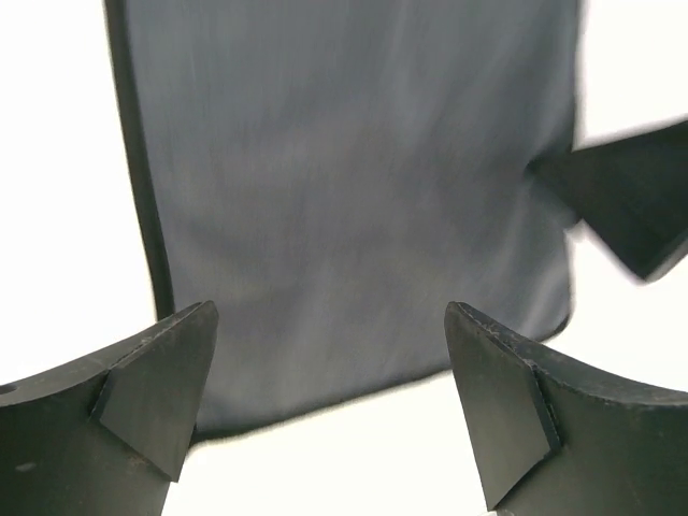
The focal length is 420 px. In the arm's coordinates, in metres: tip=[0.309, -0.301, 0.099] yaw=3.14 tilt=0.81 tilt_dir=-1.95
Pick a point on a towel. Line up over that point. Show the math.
Towel: pixel (344, 183)
Where the gripper would land: (278, 272)
Gap right in the picture ≈ 0.038 m
Gap up in the picture ≈ 0.048 m
Picture right, in the arm's axes = (cos(yaw), sin(yaw)) = (cos(3.14), sin(3.14)) = (-1.000, 0.002)
Picture up, in the arm's axes = (-sin(yaw), cos(yaw)) = (-0.002, -1.000)
Move = gap right · picture right + gap up · picture up = 0.038 · (-1.000, 0.002) + 0.048 · (-0.002, -1.000) = (-0.038, -0.048) m
Goal = tip + move = (0.309, -0.301) + (-0.038, -0.048) = (0.271, -0.349) m
Distance to move = √((-0.038)² + (-0.048)²) = 0.061 m
Lined up before moving (within 0.02 m)? 0.061 ≥ 0.02, so no
